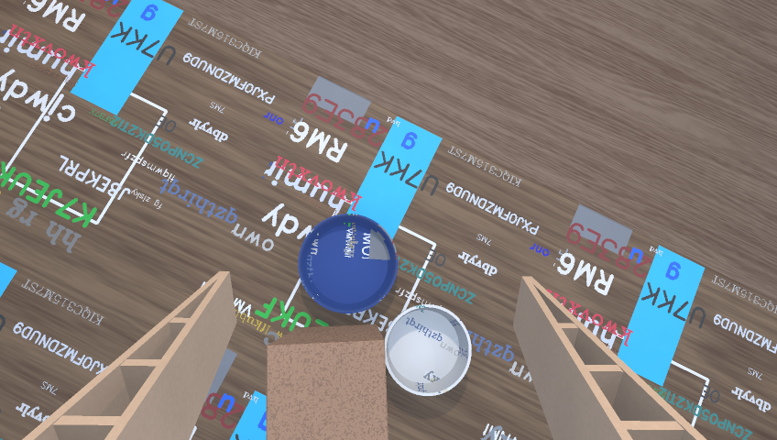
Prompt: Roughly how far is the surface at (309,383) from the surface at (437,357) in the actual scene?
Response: 18.4 centimetres.

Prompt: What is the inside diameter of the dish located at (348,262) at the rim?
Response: 9.3 centimetres.

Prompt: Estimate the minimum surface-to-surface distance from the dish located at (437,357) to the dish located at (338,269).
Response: 2.1 centimetres.

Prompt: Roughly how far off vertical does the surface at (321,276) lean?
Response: 90°.

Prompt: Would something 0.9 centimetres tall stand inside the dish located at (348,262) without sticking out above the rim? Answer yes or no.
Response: Yes.

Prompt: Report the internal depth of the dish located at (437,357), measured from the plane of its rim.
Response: 2.7 centimetres.

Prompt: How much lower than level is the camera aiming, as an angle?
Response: 80°.

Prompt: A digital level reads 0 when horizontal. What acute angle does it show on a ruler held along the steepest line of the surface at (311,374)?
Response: 0°.

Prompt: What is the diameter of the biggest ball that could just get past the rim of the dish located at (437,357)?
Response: 7.7 centimetres.

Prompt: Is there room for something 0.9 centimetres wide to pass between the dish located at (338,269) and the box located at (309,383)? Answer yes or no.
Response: Yes.

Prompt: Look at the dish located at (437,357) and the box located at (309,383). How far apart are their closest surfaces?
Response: 0.5 centimetres.

